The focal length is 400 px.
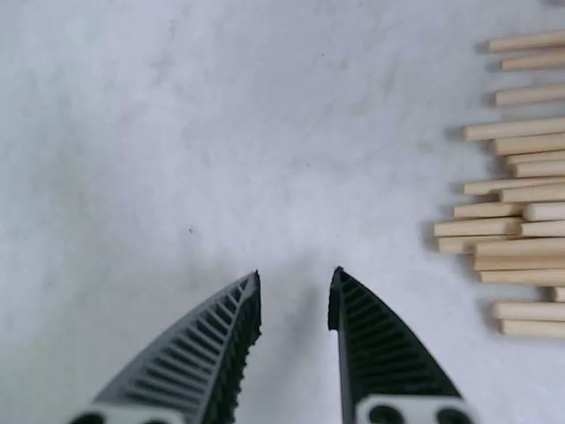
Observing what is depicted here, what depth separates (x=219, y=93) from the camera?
5.48 inches

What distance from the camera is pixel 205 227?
0.444ft

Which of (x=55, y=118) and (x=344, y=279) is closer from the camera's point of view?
(x=344, y=279)

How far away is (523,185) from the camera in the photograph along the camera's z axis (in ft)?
0.378

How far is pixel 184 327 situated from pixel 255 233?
42 millimetres

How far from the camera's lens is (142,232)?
5.43 inches

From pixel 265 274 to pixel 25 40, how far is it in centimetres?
12.8

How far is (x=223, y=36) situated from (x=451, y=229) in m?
0.099

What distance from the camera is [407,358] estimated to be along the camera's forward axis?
0.090m

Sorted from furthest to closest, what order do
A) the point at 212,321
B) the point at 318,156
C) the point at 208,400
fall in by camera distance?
the point at 318,156 → the point at 212,321 → the point at 208,400

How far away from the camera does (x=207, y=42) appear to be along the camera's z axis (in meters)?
0.142

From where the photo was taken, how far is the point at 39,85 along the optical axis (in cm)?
15.0

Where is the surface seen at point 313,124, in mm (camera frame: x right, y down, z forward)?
(13, -28, 134)

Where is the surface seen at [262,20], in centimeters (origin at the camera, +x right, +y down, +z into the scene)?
(-0.4, -6.5, 14.0)

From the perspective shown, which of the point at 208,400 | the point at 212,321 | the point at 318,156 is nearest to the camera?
the point at 208,400

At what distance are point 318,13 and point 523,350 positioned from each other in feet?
0.409

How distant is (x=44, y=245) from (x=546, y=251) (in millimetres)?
158

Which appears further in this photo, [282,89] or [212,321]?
[282,89]

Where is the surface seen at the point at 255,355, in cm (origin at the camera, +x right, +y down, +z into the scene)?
(-0.6, 4.8, 12.9)

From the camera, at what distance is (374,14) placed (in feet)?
0.443

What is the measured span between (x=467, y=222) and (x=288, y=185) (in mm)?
55

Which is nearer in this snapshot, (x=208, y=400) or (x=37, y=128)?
(x=208, y=400)

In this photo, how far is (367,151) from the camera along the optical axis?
5.13 inches
